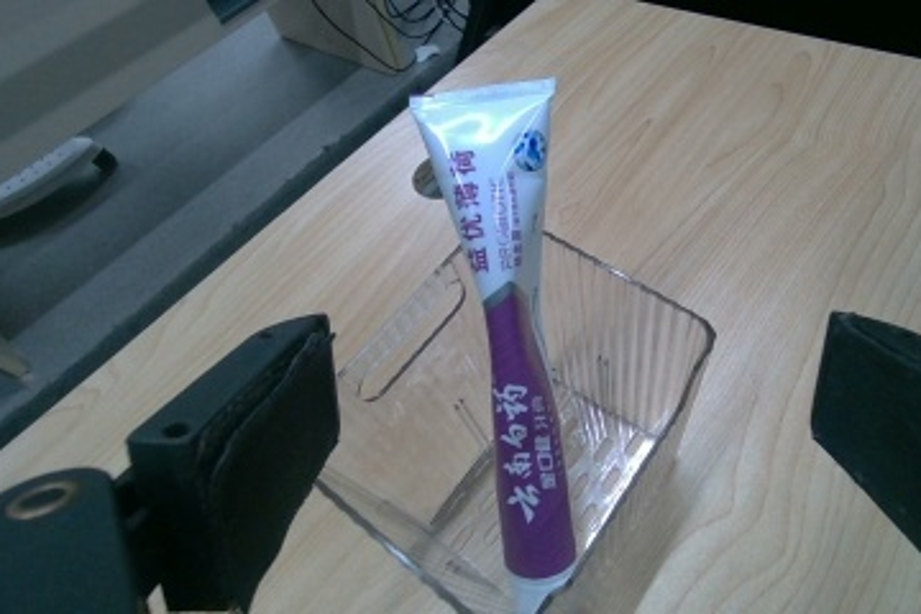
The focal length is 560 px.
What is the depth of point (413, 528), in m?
0.22
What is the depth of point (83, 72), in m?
1.04
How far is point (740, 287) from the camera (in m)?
0.30
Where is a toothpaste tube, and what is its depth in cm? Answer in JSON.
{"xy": [482, 124], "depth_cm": 17.0}
